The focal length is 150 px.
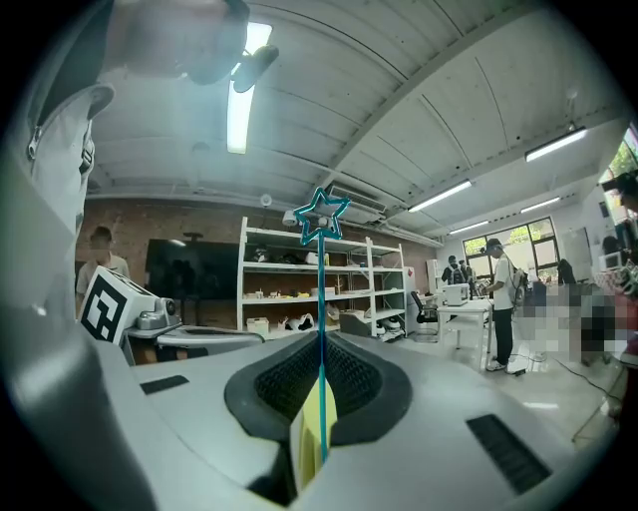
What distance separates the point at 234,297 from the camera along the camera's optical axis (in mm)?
1772

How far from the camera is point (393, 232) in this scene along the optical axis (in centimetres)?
397.4

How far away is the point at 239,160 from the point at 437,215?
499.3 centimetres

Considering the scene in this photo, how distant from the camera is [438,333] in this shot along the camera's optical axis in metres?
2.688

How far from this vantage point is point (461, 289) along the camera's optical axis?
5.147 ft

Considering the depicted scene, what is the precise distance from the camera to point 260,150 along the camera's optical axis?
159.8cm

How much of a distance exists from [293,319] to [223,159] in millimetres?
2675

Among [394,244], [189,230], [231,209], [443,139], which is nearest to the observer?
[443,139]

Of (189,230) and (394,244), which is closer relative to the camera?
(189,230)

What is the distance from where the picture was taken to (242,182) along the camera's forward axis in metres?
2.386

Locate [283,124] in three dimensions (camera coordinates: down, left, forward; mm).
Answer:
(-1597, 454, 1433)

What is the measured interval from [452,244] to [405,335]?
473.4 centimetres

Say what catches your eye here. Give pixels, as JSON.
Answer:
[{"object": "blue star stick", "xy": [321, 300]}]

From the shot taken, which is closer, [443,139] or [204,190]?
[443,139]

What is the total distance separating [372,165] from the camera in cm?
214.5

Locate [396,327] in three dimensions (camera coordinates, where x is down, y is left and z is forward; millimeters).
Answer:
(1507, -1603, 2879)

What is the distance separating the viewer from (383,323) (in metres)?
3.038

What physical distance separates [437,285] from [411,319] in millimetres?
2827
